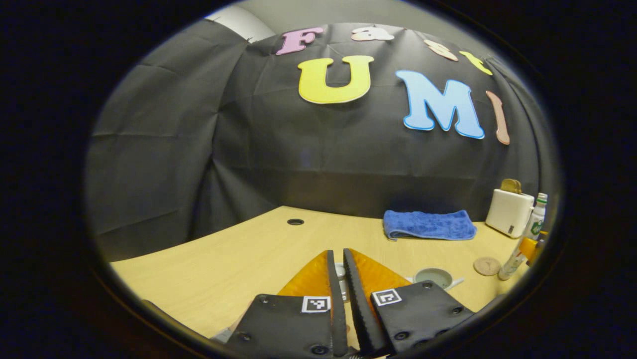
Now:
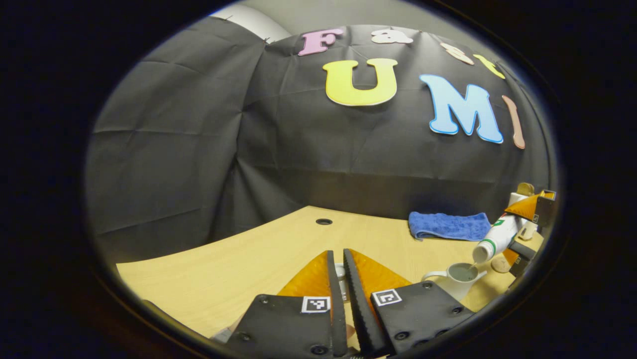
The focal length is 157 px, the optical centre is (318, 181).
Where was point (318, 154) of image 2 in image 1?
[290, 153]
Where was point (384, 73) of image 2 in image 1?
[359, 69]
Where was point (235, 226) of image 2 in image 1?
[212, 228]
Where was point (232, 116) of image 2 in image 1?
[208, 118]
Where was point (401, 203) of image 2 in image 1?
[375, 202]
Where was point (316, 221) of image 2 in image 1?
[288, 221]
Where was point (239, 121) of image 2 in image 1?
[215, 122]
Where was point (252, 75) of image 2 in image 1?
[230, 75]
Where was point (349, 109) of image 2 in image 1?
[321, 107]
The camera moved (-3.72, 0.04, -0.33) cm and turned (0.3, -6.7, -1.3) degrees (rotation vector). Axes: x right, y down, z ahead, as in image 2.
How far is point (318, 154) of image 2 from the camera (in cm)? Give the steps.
Match in image 1: (290, 153)
Lens distortion: small
Corrected for the turn = (290, 153) rotated by (-0.3, 6.7, 1.3) degrees = (309, 154)
Disparity in x = 309 - 318 = -9 px, too small to triangulate
Depth ≈ 62.2 cm
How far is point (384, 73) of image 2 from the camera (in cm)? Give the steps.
Match in image 1: (359, 69)
Lens distortion: too large to triangulate
Depth ≈ 47.2 cm
